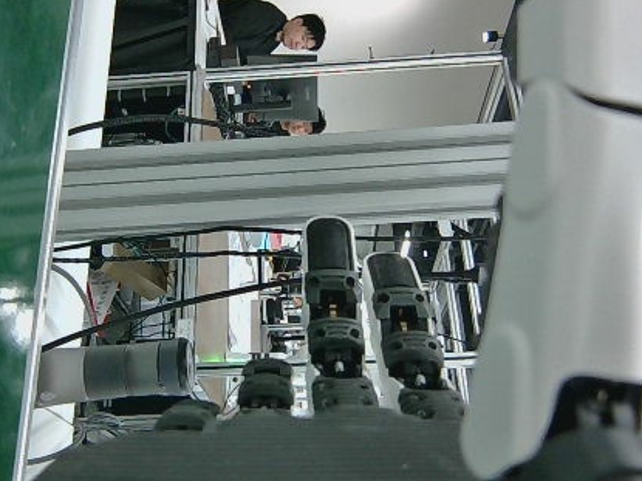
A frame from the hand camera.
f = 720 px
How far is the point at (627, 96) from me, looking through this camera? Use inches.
Close to 3.4 inches.
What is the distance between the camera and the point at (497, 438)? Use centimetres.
Around 9.0 centimetres.
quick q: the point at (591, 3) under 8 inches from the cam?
yes
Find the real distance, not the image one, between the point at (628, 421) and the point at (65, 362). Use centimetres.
I'd say 91.5 centimetres.
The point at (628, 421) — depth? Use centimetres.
Its depth is about 8.4 centimetres.
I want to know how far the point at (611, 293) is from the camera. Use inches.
Roughly 3.3 inches from the viewpoint.
